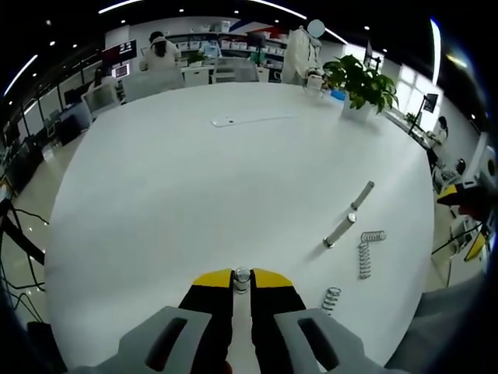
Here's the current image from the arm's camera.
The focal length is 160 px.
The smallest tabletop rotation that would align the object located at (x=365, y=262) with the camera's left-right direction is 77°.
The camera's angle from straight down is 45°.
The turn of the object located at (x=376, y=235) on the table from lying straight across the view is 3°.
